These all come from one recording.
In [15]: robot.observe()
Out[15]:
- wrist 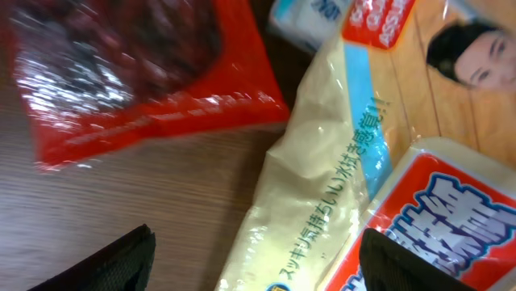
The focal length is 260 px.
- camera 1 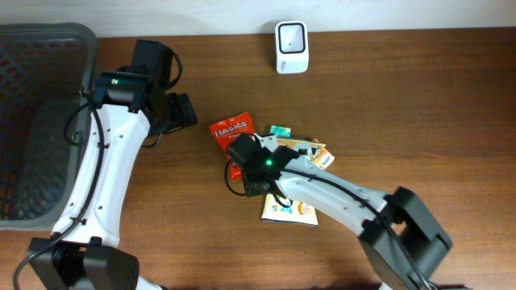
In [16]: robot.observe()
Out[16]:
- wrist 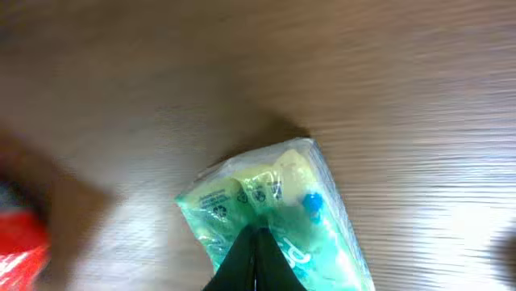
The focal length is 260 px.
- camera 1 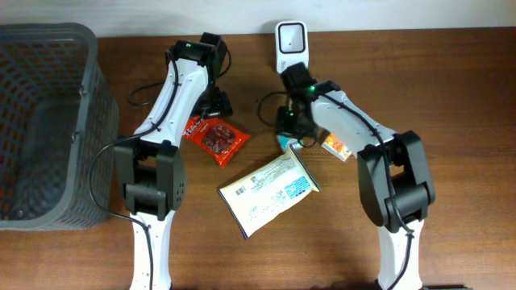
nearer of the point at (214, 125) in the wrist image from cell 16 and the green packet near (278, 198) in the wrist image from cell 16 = The green packet near (278, 198) in the wrist image from cell 16
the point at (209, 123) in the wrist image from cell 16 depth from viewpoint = 11cm
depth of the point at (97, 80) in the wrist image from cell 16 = 11cm
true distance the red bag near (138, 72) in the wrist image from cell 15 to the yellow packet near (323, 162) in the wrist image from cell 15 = 8cm
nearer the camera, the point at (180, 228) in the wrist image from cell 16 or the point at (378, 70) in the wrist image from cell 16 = The point at (378, 70) in the wrist image from cell 16
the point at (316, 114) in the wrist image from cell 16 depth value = 10cm
